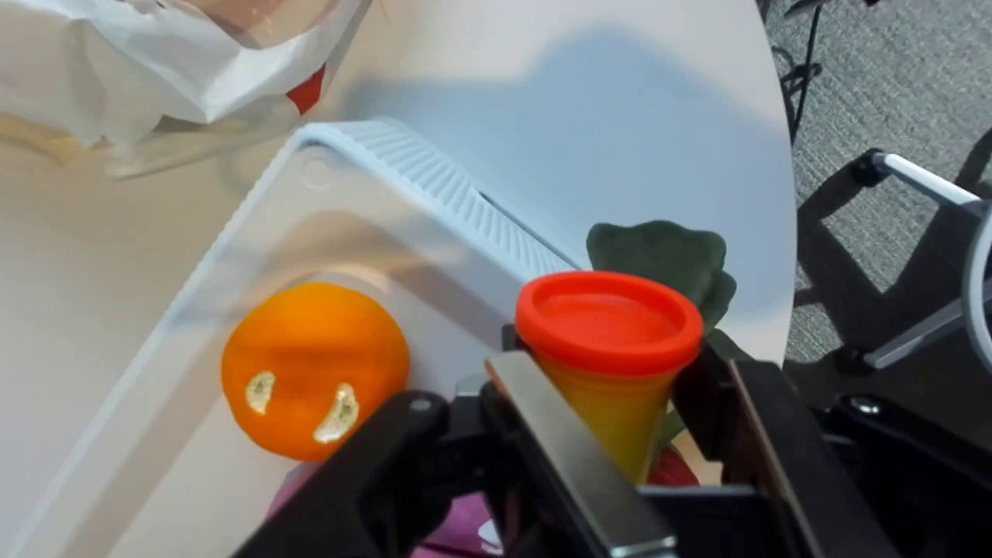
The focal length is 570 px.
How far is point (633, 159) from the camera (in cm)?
40.6
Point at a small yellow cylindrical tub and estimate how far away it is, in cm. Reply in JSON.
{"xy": [614, 395], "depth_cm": 13.5}
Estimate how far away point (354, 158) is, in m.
0.25
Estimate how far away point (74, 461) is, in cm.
28.5
